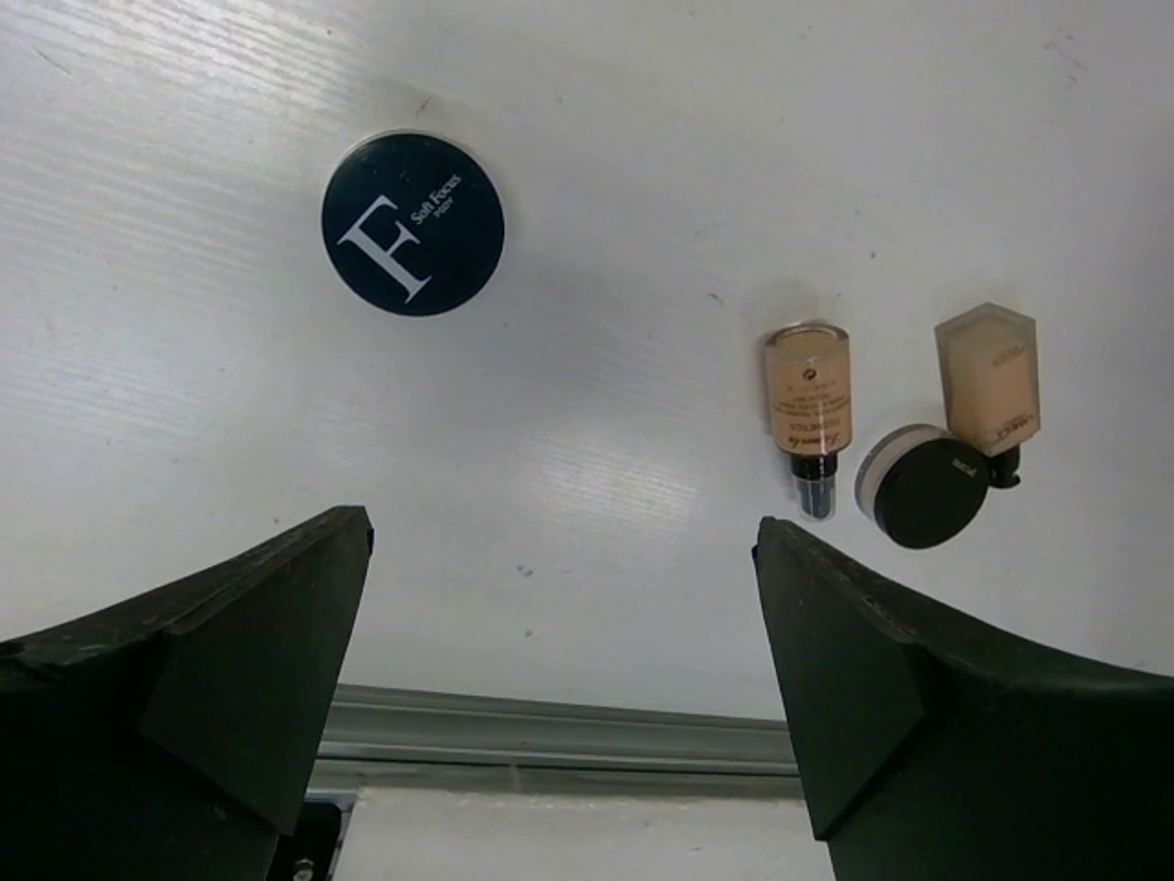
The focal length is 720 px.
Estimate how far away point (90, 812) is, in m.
0.069
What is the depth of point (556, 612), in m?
0.375
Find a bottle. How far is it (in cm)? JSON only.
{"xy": [809, 371], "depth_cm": 31.0}
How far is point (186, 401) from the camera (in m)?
0.283
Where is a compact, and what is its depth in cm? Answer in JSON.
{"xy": [923, 481], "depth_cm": 36.3}
